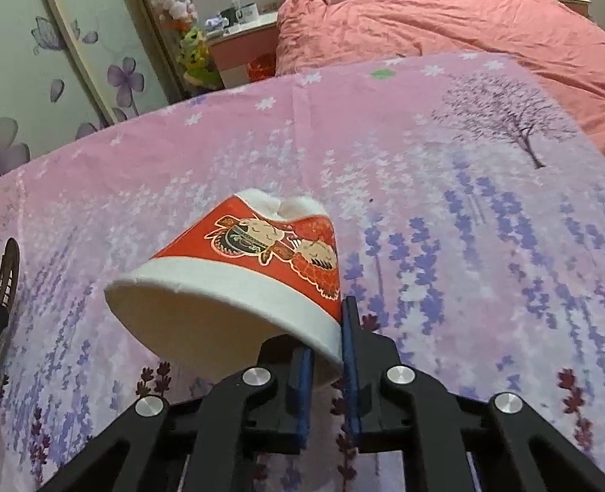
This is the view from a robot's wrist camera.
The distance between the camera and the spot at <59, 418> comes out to 146mm.
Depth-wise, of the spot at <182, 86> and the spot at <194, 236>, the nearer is the spot at <194, 236>.
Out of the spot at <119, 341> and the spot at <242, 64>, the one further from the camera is the spot at <242, 64>.
